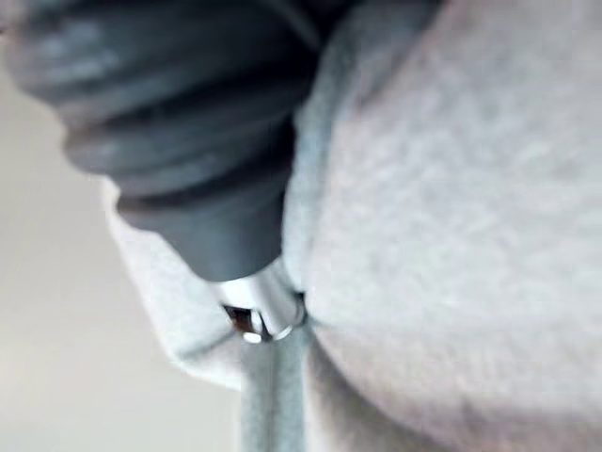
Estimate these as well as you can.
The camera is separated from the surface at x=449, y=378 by 2.4 in.
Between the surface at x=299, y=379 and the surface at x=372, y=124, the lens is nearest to the surface at x=372, y=124.
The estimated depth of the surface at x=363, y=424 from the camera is 2.9 in.
